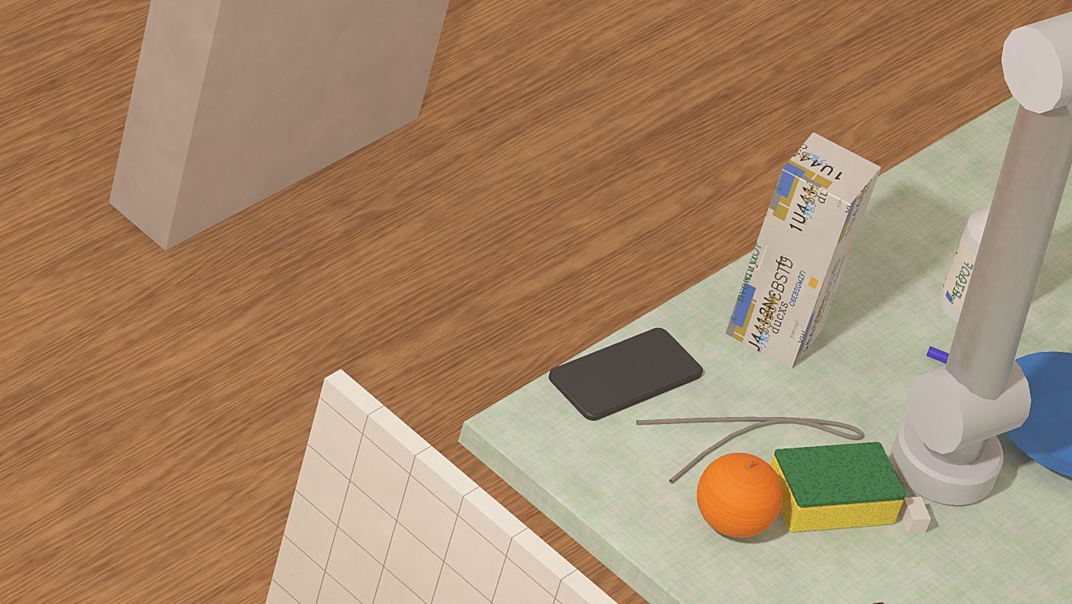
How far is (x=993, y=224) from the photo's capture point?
12.945ft

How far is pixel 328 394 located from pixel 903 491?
0.58 meters

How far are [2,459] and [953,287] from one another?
4.423 ft

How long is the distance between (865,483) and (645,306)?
1.55 meters

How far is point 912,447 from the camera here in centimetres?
410.8

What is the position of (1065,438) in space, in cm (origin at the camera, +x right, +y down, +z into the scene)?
(50.6, 13.0, 421.2)

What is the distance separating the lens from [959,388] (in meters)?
4.04

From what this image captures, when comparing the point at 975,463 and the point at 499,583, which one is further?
the point at 975,463

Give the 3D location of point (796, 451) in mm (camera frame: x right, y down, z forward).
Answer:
(240, 138, 4062)

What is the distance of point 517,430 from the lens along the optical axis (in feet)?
13.32

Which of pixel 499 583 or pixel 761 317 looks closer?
pixel 499 583

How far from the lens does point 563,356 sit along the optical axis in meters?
5.48

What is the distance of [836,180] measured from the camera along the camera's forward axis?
408.2cm

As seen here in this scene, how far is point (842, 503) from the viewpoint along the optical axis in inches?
158.72

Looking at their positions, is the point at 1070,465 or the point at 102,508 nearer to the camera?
the point at 1070,465

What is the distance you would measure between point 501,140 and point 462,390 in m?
0.48

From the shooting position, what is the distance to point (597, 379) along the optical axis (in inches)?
162.24
